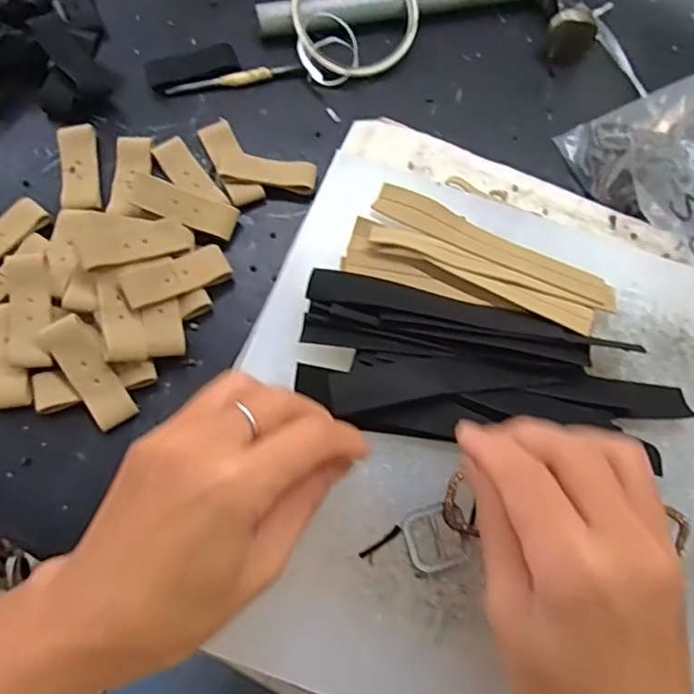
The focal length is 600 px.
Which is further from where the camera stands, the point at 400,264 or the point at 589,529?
the point at 400,264

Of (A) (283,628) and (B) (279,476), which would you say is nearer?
(B) (279,476)

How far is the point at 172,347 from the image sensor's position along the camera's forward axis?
33.5 centimetres

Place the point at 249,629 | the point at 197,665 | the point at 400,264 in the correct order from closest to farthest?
the point at 249,629 < the point at 400,264 < the point at 197,665

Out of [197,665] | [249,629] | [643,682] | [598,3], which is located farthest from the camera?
[598,3]

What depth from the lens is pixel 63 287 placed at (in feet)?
1.09

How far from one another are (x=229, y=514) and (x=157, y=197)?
226mm

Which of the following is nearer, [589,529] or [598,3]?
[589,529]

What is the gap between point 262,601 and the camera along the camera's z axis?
0.25m

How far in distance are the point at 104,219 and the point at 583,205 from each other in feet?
0.92

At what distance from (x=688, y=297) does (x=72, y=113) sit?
387 mm

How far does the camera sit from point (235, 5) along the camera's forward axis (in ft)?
1.44

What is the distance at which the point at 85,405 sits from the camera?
1.064 feet

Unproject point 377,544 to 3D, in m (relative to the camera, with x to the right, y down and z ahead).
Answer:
(0.014, 0.089, 0.268)

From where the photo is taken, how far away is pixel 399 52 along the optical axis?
0.41 metres

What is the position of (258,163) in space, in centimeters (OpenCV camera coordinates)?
(-5.5, -11.6, 37.8)

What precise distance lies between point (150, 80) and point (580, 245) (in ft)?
0.97

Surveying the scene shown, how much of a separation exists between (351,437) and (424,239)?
5.07 inches

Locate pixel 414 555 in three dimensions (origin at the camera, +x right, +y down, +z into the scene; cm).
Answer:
(3.1, 9.4, 26.7)

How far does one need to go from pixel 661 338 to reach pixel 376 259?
156mm

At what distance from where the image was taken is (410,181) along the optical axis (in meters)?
0.33

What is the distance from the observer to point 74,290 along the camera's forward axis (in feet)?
1.09

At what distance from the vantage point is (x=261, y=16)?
40.5cm
